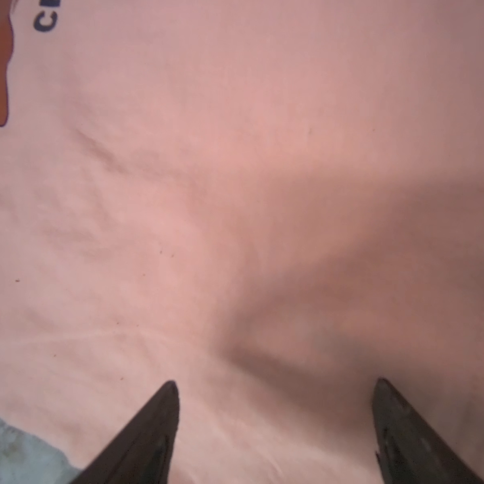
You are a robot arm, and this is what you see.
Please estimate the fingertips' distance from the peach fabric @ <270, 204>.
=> roughly 0.065 meters
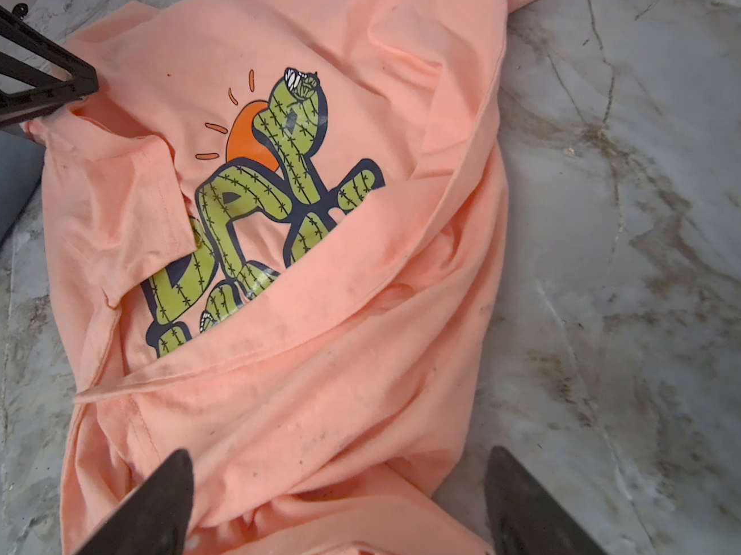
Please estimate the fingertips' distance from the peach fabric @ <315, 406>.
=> roughly 0.075 meters
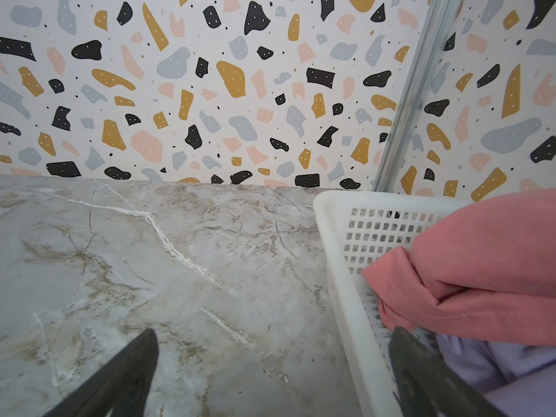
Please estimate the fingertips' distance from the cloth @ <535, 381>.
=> roughly 0.195 meters
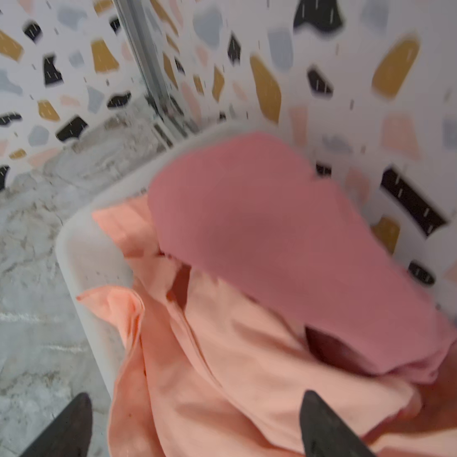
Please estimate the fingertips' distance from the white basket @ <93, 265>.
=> roughly 0.249 meters
